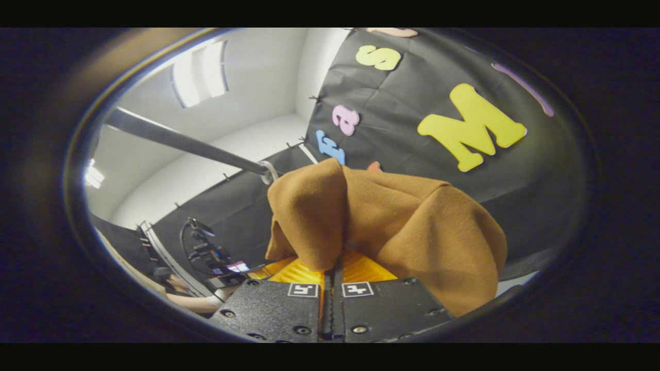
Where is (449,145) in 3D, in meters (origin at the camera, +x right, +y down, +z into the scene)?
(0.438, -0.218, 0.400)

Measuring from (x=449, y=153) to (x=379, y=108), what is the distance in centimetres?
36.4

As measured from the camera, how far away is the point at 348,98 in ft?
1.996

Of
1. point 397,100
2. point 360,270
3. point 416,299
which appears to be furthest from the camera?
point 397,100

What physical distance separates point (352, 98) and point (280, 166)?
817 mm

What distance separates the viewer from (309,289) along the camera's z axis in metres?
0.068

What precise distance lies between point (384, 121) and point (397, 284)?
0.696 m

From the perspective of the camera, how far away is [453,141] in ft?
1.230

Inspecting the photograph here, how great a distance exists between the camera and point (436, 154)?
487 mm

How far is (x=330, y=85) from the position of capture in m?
0.607

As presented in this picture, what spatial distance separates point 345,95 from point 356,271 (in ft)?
2.681

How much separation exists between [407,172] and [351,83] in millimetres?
564

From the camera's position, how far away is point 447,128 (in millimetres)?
358

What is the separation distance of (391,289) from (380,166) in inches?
30.08

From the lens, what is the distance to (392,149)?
2.105ft

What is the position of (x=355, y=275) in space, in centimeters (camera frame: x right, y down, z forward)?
(1.6, 5.8, 8.9)

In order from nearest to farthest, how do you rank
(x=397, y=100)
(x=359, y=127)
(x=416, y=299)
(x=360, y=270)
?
(x=416, y=299) < (x=360, y=270) < (x=397, y=100) < (x=359, y=127)

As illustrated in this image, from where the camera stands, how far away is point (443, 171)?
1.664 ft

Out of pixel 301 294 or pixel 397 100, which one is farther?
pixel 397 100

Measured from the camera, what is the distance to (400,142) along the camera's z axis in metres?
0.586

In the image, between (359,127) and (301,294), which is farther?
(359,127)

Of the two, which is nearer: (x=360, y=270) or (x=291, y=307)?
(x=291, y=307)

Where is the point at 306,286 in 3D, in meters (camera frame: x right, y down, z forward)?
(-0.013, 0.054, 0.070)
